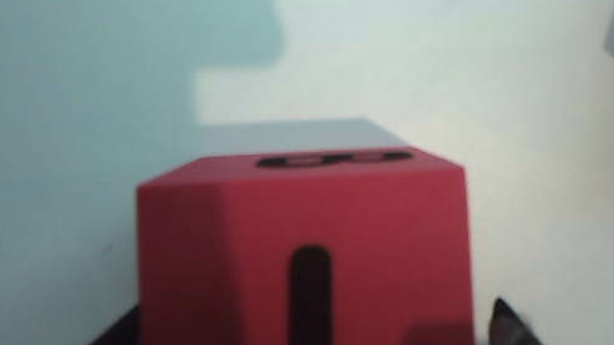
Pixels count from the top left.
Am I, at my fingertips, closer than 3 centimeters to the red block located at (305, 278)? yep
